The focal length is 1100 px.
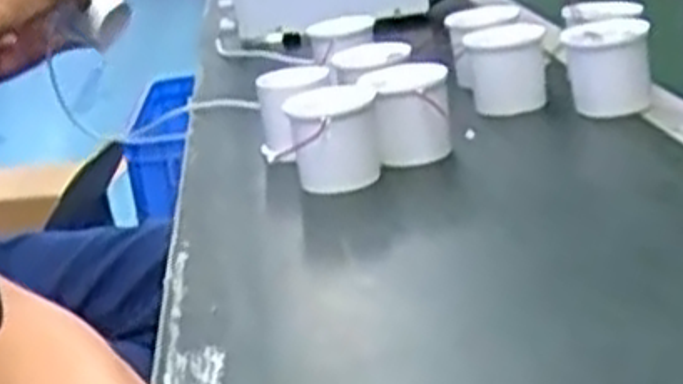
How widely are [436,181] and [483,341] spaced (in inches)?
8.01

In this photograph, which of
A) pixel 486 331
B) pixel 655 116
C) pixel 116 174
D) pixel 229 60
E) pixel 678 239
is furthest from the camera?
pixel 116 174

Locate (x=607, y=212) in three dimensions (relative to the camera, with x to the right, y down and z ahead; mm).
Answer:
(138, 10, 581)

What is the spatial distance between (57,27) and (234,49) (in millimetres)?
221

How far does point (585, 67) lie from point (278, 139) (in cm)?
21.4

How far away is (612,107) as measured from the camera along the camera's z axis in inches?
29.64

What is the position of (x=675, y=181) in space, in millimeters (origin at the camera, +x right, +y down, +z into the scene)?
(182, -6, 613)

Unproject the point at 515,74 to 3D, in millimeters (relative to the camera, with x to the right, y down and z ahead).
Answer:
(122, -83, 778)

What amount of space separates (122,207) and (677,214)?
114.1 cm

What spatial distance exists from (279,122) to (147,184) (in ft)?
2.811

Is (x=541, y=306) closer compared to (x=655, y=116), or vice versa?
(x=541, y=306)

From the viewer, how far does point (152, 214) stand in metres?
1.515

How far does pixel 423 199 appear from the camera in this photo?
63.8 cm

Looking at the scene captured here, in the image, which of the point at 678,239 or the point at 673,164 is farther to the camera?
the point at 673,164

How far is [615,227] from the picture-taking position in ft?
1.848

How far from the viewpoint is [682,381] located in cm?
42.2

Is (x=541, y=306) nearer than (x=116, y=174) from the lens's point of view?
Yes

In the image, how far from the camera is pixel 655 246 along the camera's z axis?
0.538 metres

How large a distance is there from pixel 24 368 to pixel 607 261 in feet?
1.022

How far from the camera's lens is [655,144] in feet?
2.201

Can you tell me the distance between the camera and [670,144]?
2.180 feet

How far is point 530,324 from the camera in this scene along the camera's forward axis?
48.5 cm

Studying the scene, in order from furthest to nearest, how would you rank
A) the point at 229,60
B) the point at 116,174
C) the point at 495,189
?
1. the point at 116,174
2. the point at 229,60
3. the point at 495,189
